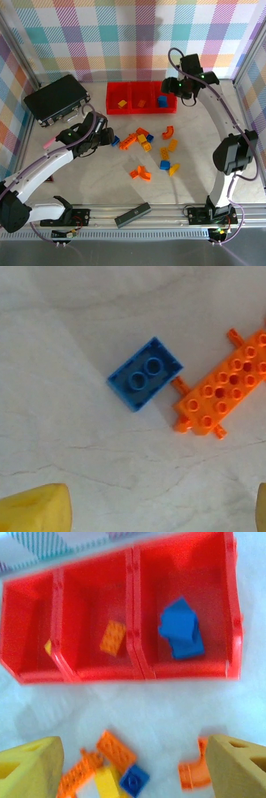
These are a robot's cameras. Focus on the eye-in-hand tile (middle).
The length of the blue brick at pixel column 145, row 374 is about 0.049 m.
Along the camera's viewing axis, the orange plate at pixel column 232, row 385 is 0.274 m out.
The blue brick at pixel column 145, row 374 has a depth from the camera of 0.254 m.
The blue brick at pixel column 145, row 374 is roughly 0.032 m across.
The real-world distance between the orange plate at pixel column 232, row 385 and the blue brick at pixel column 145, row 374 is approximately 0.071 m.
